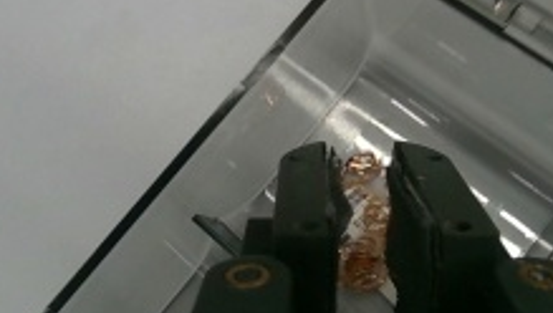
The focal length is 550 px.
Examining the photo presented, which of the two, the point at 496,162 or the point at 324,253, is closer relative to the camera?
the point at 324,253

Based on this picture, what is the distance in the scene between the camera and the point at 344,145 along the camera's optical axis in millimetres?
137

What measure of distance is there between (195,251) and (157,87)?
0.165 feet

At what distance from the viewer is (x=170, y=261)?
0.418 feet

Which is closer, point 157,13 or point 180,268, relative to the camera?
point 180,268

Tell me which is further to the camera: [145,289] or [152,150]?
[152,150]

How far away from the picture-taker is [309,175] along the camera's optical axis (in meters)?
0.09

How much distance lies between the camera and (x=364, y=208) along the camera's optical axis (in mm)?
111

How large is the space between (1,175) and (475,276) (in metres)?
0.14

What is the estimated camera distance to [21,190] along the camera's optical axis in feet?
0.52

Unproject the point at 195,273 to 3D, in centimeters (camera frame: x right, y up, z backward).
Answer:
(-2.0, -3.0, -14.0)

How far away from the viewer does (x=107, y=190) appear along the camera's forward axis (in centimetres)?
15.2

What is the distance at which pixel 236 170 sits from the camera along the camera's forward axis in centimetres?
12.2

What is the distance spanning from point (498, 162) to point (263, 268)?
0.257 ft

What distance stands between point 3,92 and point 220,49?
0.07 meters

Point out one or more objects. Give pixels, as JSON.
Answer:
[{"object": "clear plastic box", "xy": [195, 160]}]

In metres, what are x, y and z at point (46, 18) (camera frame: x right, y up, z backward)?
(-0.069, 0.042, -0.171)

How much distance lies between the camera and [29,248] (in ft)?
0.50
